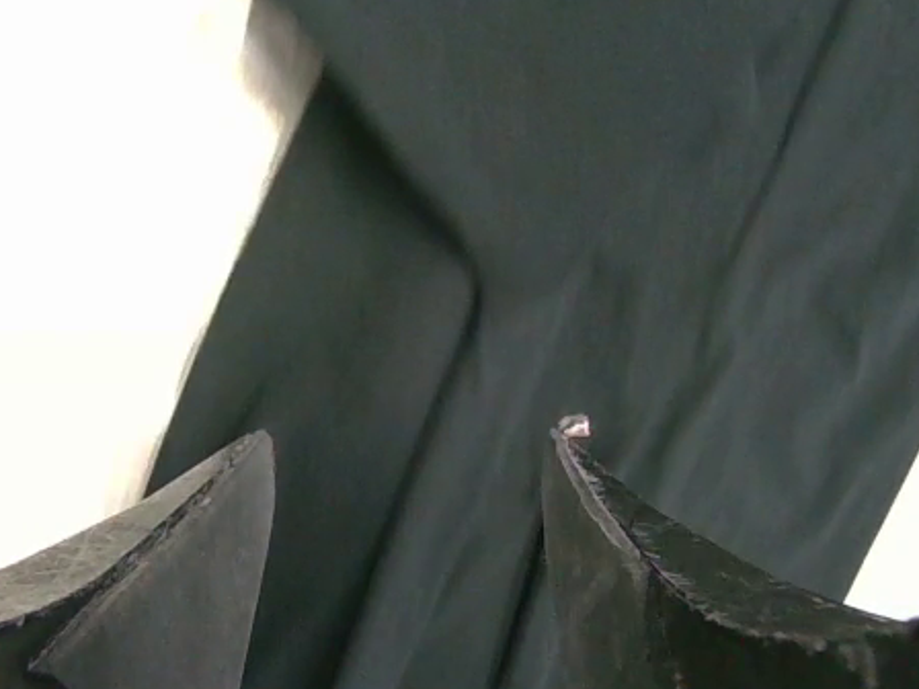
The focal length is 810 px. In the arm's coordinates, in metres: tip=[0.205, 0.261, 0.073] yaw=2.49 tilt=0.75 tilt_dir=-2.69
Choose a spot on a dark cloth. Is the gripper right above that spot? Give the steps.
Dark cloth: pixel (669, 152)
Going straight down, the gripper lands at: (326, 382)
Gap right in the picture ≈ 0.095 m
Gap up in the picture ≈ 0.056 m
Picture right, in the arm's axes = (cos(yaw), sin(yaw)) = (cos(2.49), sin(2.49)) = (-0.795, 0.606)
Picture up, in the arm's axes = (-sin(yaw), cos(yaw)) = (-0.606, -0.795)
Move = gap right * picture right + gap up * picture up = 0.095 * (-0.795, 0.606) + 0.056 * (-0.606, -0.795) = (-0.109, 0.013) m
Goal = tip + move = (0.205, 0.261) + (-0.109, 0.013) = (0.096, 0.274) m
Distance to move = sqrt((-0.109)^2 + 0.013^2) = 0.110 m
Lined up (within 0.02 m)? 0.110 >= 0.02, so no
